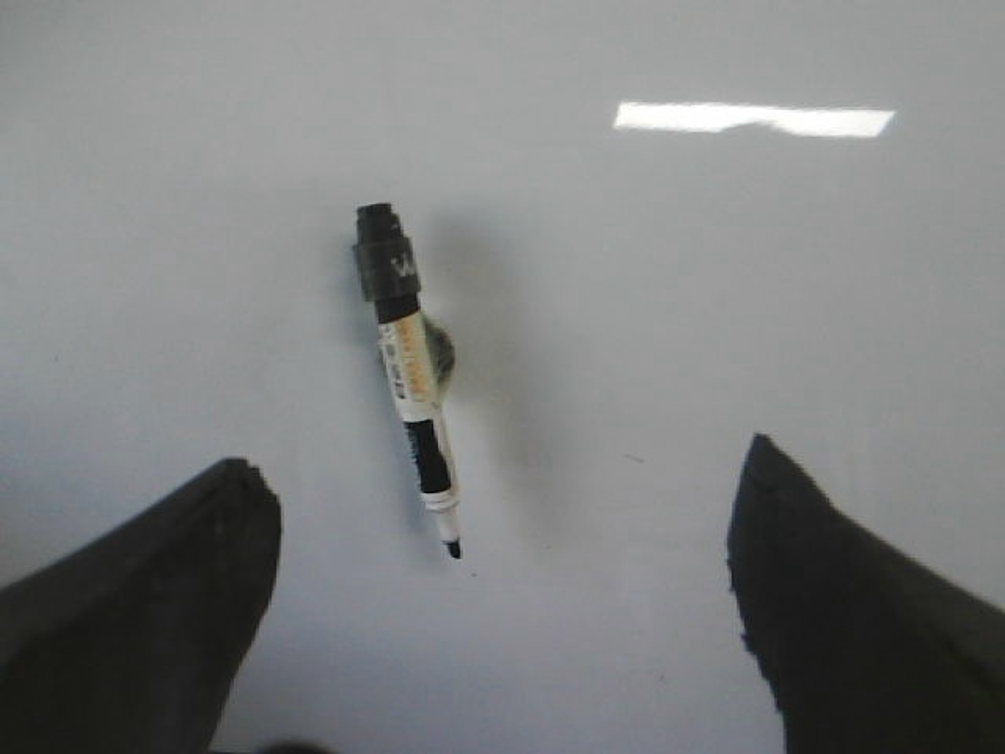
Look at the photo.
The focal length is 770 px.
1. need width of the marker
1.7 cm
2. Along its longest axis, how long is the marker?
13.7 cm
3. From the camera, how far is the marker?
27.1 cm
